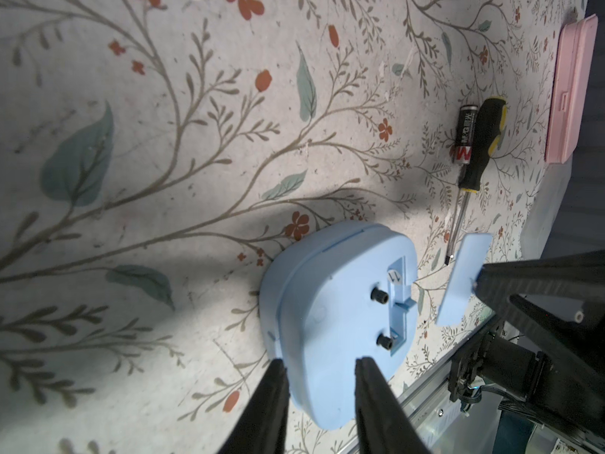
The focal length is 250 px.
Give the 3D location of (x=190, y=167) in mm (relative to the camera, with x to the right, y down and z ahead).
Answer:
(-43, -21, 101)

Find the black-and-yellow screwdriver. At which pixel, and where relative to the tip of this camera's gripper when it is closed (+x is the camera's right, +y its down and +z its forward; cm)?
[484, 145], offset (15.9, -12.0, 12.5)

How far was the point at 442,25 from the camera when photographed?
0.180 meters

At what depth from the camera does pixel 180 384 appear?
0.374 ft

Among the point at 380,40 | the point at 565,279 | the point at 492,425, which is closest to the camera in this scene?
the point at 565,279

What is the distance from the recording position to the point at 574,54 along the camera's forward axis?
347 millimetres

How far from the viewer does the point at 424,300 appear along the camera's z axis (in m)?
0.242

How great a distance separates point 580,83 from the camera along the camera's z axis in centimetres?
36.9

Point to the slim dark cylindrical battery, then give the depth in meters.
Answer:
(466, 133), 0.213 meters

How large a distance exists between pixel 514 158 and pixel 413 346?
0.280 metres

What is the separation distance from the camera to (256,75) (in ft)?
0.357

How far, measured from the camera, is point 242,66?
10.5 centimetres

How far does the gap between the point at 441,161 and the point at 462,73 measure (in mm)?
71

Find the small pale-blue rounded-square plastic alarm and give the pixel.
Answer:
[329,314]

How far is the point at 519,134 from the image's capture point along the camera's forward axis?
0.325 meters

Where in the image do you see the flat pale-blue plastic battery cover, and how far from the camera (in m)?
(463,283), 0.134 m

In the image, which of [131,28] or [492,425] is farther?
[492,425]

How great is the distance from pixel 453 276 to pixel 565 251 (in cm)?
59.2

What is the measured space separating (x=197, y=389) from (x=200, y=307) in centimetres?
3.8

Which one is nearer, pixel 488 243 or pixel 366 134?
pixel 488 243

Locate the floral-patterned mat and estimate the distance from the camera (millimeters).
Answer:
[153, 157], 93 millimeters

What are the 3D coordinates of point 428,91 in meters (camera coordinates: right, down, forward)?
(0.094, -0.094, 0.183)
